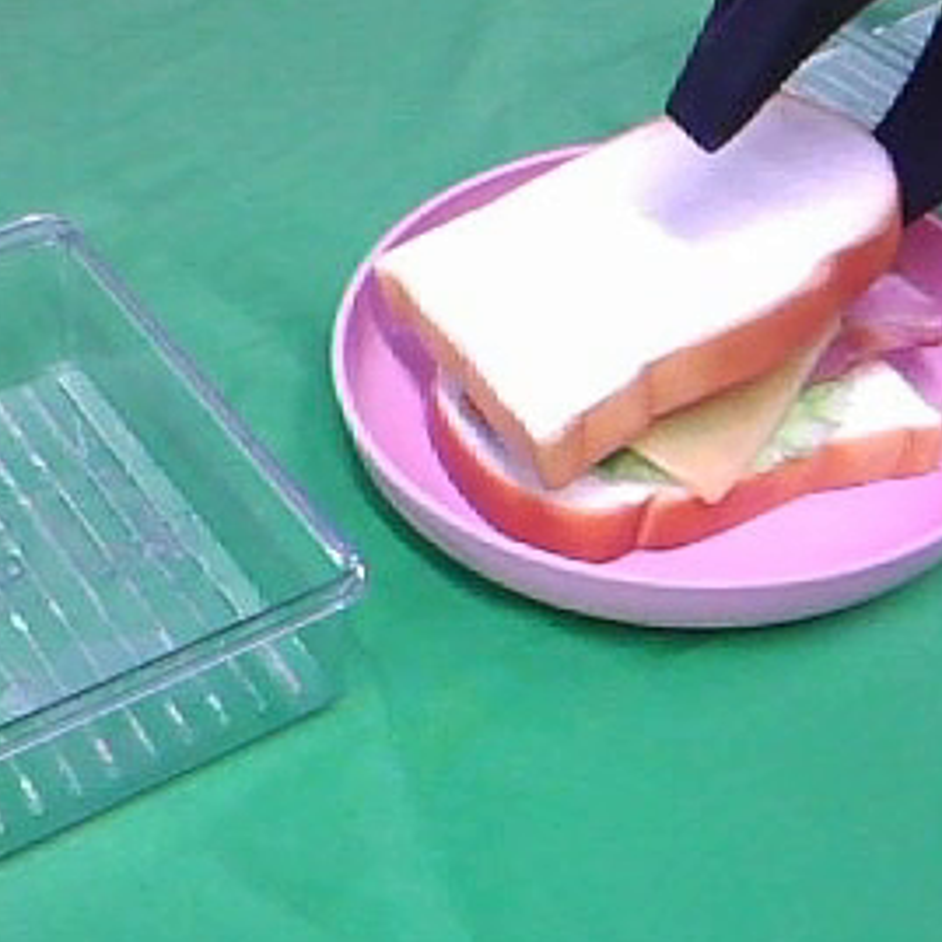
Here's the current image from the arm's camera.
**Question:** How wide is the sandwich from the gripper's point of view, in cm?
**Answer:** about 13.8 centimeters

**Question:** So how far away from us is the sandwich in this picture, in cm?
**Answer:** about 47.7 centimeters

